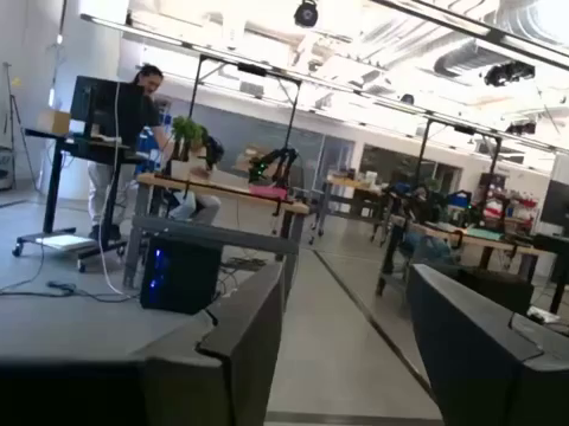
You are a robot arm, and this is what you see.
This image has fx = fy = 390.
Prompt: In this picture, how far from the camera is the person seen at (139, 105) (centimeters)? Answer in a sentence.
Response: In camera coordinates, the person seen at (139, 105) has a depth of 330.1 centimeters.

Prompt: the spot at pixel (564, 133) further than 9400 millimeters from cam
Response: no

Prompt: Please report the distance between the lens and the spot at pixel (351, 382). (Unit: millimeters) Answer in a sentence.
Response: The distance from the camera to the spot at pixel (351, 382) is 2044 millimeters.

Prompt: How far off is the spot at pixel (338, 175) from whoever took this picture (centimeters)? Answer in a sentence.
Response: Measured from the camera, the spot at pixel (338, 175) is 496.7 centimeters away.

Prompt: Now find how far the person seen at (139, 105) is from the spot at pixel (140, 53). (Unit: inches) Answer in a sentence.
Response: Between the spot at pixel (140, 53) and the person seen at (139, 105), the distance is 69.1 inches.

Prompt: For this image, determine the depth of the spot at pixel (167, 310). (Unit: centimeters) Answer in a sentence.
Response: From where the picture was taken, the spot at pixel (167, 310) is about 255.2 centimeters away.

